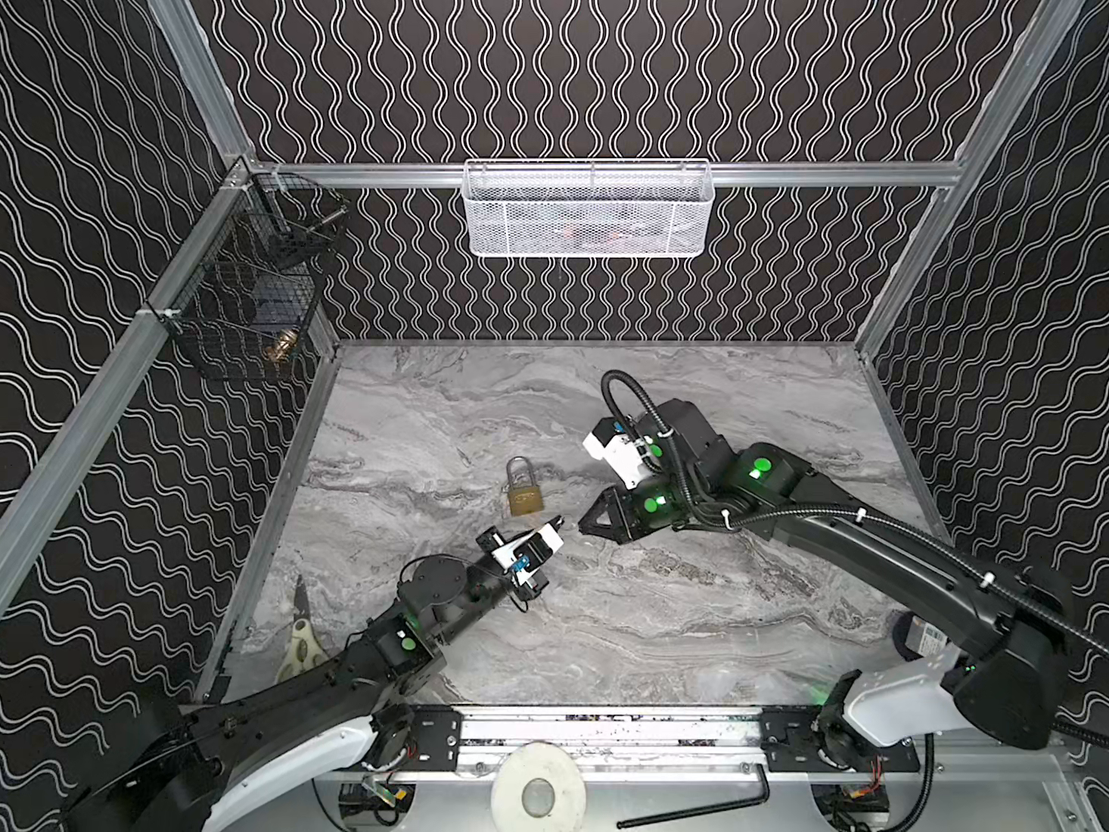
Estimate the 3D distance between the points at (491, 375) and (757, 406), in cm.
54.7
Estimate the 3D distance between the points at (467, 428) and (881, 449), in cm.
78.4
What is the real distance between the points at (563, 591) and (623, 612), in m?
0.099
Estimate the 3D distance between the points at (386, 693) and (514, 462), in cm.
50.4
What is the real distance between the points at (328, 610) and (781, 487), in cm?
70.8
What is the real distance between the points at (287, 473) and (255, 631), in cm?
32.2
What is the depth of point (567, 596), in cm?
88.9
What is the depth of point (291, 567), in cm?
91.6
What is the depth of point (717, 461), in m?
0.577
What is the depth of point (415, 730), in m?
0.769
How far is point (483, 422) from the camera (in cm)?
109.7
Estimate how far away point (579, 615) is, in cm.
86.9
